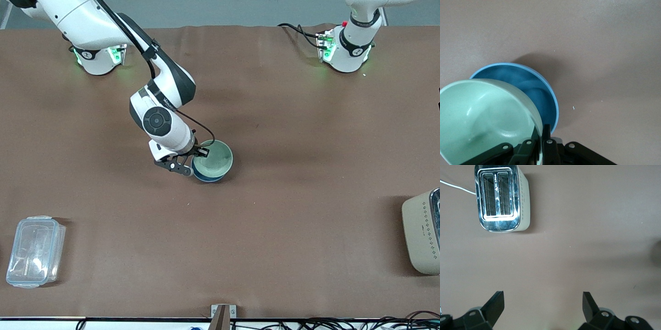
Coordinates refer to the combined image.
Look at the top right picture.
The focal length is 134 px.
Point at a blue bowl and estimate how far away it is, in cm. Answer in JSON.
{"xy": [530, 86], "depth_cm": 20.5}
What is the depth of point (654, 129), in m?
0.222
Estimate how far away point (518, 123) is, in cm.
18.3
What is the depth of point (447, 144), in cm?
14.6
